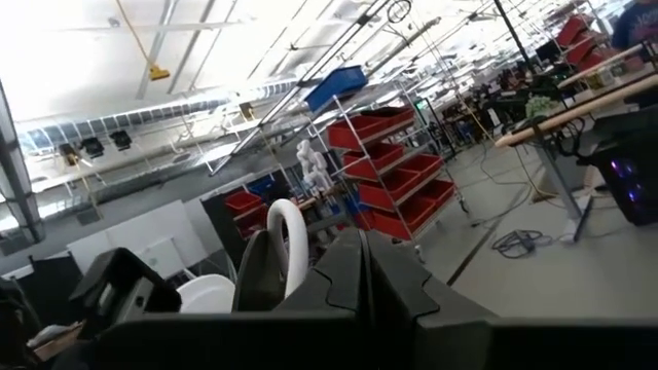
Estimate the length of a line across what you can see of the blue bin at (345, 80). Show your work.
Actual size ≈ 62.3 cm
Edges: (305, 101), (362, 71)
Size in pixels = sqrt((362 - 305)^2 + (101 - 71)^2) = 64 px
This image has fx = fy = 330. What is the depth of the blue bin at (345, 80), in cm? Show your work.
Distance from the camera = focal length * actual size / size in pixels = 330 * 62.3 / 64 = 321.2 cm
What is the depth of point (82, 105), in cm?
336.5
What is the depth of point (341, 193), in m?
3.539
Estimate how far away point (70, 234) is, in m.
4.417
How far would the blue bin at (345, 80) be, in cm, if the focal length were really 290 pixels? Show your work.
Distance from the camera = focal length * actual size / size in pixels = 290 * 62.3 / 64 = 282.3 cm
